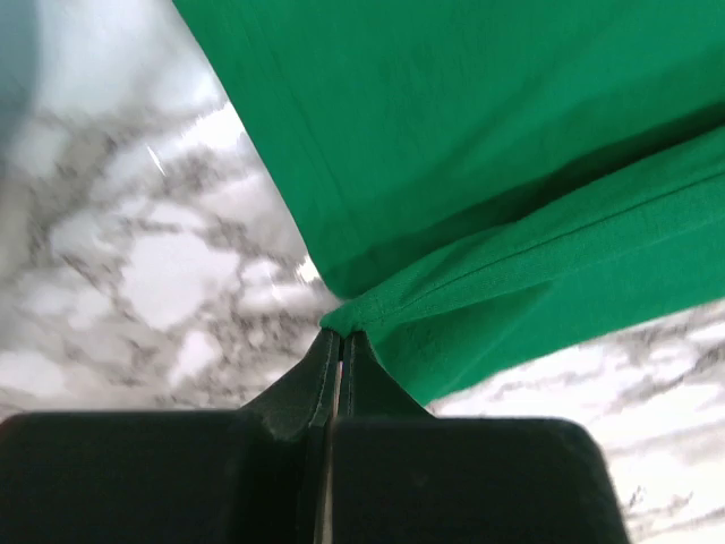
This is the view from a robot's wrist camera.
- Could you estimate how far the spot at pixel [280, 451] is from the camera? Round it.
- approx. 4 centimetres
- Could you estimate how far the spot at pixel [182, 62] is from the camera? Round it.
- approx. 14 centimetres
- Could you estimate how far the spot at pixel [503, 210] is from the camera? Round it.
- approx. 17 centimetres
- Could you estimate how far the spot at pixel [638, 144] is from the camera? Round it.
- approx. 16 centimetres
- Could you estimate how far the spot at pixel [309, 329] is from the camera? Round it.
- approx. 20 centimetres
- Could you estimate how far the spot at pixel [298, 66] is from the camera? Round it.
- approx. 14 centimetres
